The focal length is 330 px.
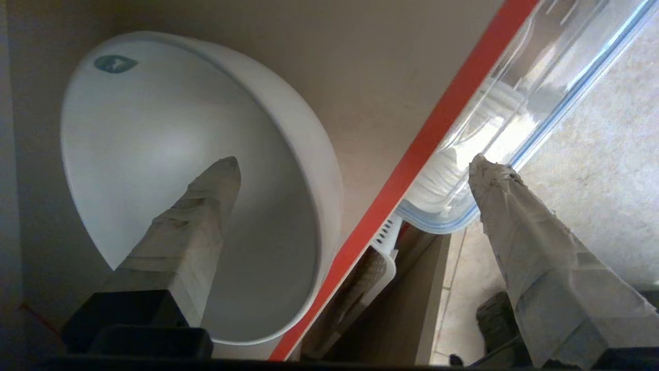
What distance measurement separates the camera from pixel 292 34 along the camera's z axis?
144mm

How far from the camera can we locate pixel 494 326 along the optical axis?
59.1 cm

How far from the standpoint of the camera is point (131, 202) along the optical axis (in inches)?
6.04

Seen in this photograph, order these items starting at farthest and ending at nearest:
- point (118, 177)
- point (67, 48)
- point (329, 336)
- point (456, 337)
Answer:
point (456, 337) → point (329, 336) → point (67, 48) → point (118, 177)

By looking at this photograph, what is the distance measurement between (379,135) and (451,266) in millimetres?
640

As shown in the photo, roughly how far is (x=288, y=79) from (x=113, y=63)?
0.224 ft

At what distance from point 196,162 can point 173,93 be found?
37mm

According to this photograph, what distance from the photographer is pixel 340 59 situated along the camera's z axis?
140mm

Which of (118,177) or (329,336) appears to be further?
(329,336)

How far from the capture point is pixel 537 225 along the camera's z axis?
8.5cm

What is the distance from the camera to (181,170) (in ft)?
0.52

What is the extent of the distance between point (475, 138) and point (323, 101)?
22.4 cm

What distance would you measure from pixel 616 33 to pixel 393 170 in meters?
0.23

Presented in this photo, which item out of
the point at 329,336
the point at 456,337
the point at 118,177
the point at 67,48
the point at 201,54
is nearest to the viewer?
the point at 201,54

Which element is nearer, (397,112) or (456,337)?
(397,112)

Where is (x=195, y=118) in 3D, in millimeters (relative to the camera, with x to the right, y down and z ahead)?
(-59, -30, 145)

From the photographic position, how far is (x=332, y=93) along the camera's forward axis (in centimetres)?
14.6

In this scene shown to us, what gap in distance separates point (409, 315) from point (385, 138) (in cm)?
33.2

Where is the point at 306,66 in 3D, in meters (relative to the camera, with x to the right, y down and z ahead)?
(-0.011, -0.054, 0.147)

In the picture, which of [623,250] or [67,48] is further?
[623,250]

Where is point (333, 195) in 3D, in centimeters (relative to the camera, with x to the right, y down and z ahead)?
(0.1, 0.3, 11.3)

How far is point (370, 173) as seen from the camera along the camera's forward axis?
0.504ft

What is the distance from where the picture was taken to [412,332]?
0.37 m
